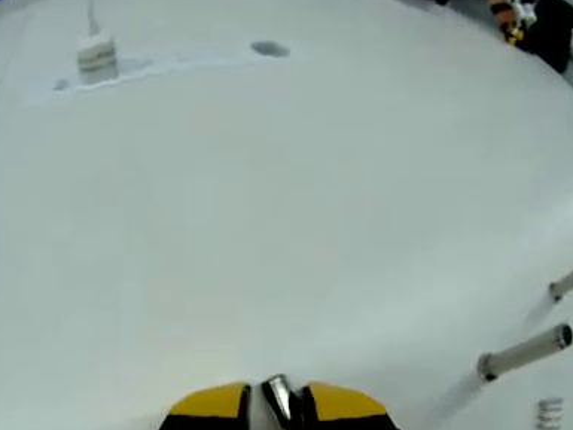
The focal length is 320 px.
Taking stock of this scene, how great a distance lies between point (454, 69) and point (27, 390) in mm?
566

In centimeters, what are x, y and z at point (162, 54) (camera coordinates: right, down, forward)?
(-12.0, -16.3, 26.9)

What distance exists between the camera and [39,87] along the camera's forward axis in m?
0.222

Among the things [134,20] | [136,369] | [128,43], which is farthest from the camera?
[134,20]

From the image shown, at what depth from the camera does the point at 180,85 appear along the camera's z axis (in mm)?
236

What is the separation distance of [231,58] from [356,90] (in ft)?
0.398

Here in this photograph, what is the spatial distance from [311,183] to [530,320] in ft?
0.573

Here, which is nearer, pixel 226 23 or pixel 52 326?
pixel 52 326

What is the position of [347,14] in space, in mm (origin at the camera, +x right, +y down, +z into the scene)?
(106, -342, 453)

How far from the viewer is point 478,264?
17.5cm

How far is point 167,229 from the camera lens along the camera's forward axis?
0.155 metres

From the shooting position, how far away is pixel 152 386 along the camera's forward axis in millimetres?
109

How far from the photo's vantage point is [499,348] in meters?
0.141

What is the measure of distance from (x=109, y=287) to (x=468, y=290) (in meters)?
0.195

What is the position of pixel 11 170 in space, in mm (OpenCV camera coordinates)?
(-194, -37, 160)

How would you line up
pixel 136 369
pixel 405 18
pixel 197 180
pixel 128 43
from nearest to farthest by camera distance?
pixel 136 369 < pixel 197 180 < pixel 128 43 < pixel 405 18

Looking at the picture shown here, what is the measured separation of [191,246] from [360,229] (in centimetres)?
9.2

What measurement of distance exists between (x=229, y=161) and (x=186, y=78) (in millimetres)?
112

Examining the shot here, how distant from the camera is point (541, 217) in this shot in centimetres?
22.2

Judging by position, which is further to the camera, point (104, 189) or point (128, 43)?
point (128, 43)

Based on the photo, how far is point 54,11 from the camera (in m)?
0.388

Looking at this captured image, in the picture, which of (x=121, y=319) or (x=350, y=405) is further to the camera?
(x=121, y=319)

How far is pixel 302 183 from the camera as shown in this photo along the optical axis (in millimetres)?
188
